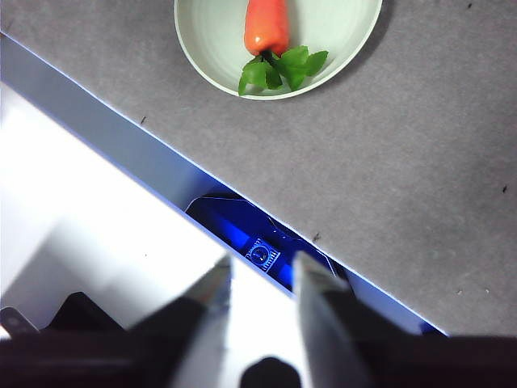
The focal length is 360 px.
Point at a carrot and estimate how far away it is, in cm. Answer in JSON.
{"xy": [266, 31], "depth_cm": 31.9}
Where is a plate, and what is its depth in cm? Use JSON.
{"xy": [334, 26], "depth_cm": 35.4}
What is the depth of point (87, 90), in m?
0.41
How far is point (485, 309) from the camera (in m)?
0.31
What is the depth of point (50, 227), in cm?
40.5
